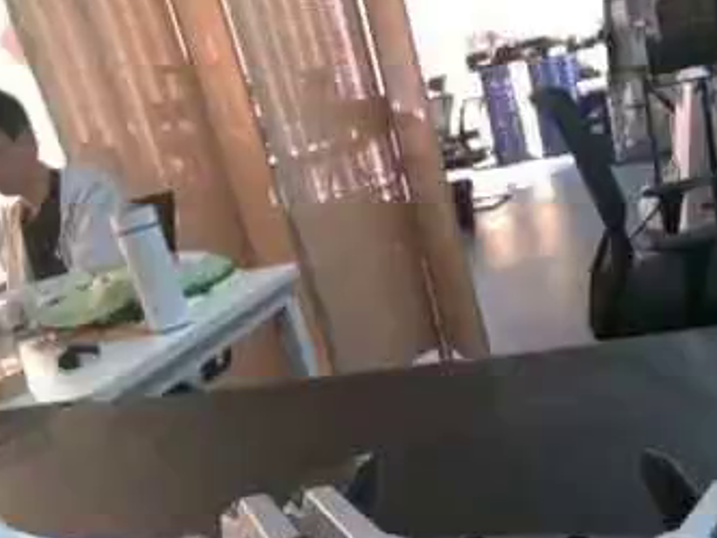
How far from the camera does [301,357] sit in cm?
144.5

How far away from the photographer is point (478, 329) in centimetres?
237.1

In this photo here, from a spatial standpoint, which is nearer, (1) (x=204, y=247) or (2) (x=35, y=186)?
(2) (x=35, y=186)

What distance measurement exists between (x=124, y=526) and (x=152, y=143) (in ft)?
7.45

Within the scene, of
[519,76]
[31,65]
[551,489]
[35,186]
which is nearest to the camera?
[551,489]

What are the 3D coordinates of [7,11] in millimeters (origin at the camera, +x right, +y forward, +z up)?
(-1083, 2450, 804)

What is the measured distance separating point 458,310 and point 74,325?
1499 millimetres

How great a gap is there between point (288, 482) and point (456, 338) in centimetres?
209.8

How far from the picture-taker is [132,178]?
2.64 metres

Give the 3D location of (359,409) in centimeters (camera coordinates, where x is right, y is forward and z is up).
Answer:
(0.3, 65.3, -12.9)

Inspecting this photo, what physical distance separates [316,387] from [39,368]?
594mm

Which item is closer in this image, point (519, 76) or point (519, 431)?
point (519, 431)

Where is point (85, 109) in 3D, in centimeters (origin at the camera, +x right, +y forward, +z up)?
(-89.8, 256.5, 53.2)

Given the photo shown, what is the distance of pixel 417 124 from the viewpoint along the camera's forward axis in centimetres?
232.4

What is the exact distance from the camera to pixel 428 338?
2.77 metres

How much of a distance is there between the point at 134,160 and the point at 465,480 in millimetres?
2385

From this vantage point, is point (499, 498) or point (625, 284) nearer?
point (499, 498)

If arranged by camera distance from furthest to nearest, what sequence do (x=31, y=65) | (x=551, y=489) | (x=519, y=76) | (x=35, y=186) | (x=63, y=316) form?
(x=519, y=76) > (x=31, y=65) > (x=35, y=186) > (x=63, y=316) > (x=551, y=489)

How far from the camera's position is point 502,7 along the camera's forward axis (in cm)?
549.6

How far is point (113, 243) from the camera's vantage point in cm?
197.0

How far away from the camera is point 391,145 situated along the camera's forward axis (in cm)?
265.3

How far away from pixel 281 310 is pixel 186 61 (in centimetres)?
164.7

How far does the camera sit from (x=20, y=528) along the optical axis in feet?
2.05
